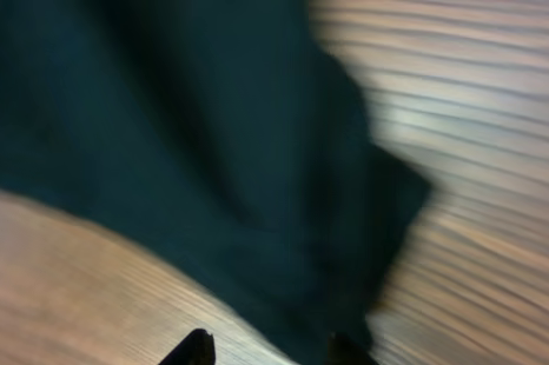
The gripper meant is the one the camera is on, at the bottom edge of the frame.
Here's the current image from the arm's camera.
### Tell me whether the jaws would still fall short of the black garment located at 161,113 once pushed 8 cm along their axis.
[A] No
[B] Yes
[B]

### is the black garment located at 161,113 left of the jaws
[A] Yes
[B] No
[A]

